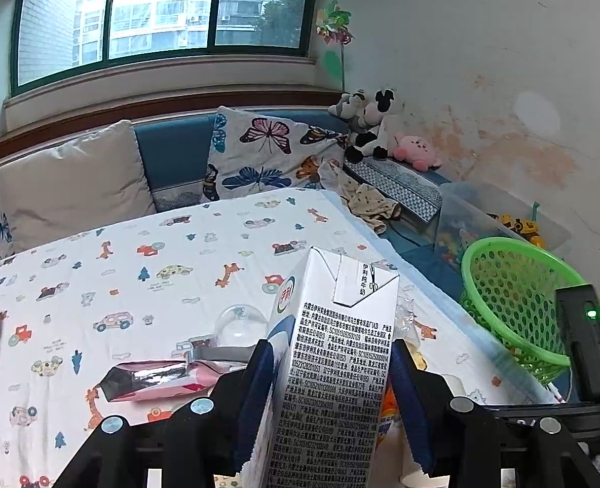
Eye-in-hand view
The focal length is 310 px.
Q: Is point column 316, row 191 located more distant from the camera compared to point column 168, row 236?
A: yes
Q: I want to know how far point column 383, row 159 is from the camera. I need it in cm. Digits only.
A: 130.7
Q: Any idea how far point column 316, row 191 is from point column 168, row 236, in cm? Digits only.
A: 32.3
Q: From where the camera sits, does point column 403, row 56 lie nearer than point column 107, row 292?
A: no
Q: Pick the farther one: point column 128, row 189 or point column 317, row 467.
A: point column 128, row 189
